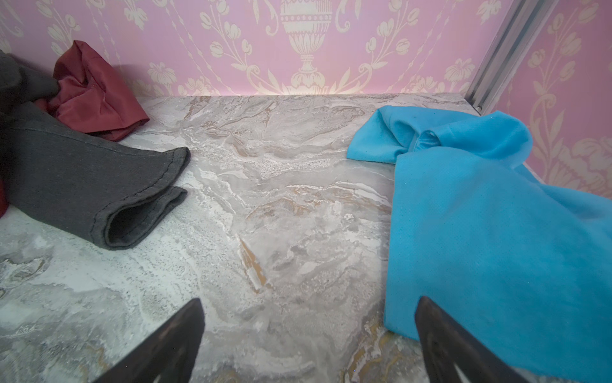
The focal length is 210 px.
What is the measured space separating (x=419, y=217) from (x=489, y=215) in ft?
0.142

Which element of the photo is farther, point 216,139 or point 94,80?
point 94,80

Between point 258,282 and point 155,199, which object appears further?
point 155,199

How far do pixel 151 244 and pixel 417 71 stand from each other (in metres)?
0.469

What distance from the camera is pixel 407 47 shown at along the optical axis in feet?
1.202

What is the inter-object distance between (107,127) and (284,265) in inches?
12.32

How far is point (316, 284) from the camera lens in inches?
6.96

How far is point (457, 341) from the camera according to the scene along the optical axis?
0.213 feet

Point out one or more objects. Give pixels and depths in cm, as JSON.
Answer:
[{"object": "maroon cloth", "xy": [96, 93], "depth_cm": 32.5}, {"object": "turquoise cloth", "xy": [480, 215], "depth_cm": 14.7}]

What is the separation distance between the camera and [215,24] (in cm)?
35.0

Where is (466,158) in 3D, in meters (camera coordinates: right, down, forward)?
(0.129, -0.021, 0.175)

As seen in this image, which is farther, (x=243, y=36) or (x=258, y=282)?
(x=243, y=36)

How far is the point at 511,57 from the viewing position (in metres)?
0.347

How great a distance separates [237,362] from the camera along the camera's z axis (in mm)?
145

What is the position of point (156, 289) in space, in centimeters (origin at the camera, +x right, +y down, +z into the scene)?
(-12.4, 8.0, 17.6)

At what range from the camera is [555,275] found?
0.116 metres

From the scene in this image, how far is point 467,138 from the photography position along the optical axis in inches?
8.00
